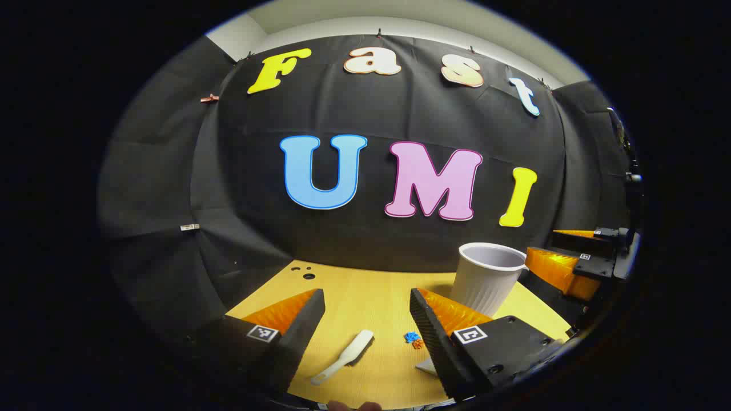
Note to self: check how much farther the yellow wooden desktop near (365, 297) is from the camera than the upright white ribbed garbage bin near (488, 278). In centimeters, please. A rough figure will do. The distance from the camera to the yellow wooden desktop near (365, 297) exceeds that to the upright white ribbed garbage bin near (488, 278) by 25 centimeters.
Would point (481, 197) be farther from the viewpoint than point (262, 321)? True or false? True.
Let me know how far beyond point (470, 118) point (386, 264) sits along the viewing direction. In centimeters, please. A rough figure will do. The additional distance from the camera to point (386, 264), beyond point (470, 118), is 20 centimeters.
How much distance separates the camera from point (370, 290)? In centimeters, please. A rough figure will do. From the viewpoint of this photo, point (370, 290) is 63 centimeters away.
Point (264, 294) is less than 80 centimeters from camera, true? True or false? True.
dist the upright white ribbed garbage bin near (488, 278) to the yellow wooden desktop near (365, 297)? In centimeters, please. A rough figure will do. The upright white ribbed garbage bin near (488, 278) and the yellow wooden desktop near (365, 297) sit about 42 centimeters from each other.
Range to point (421, 221)? In centimeters, please. A rough figure will do. From the lens, point (421, 221) is about 65 centimeters away.
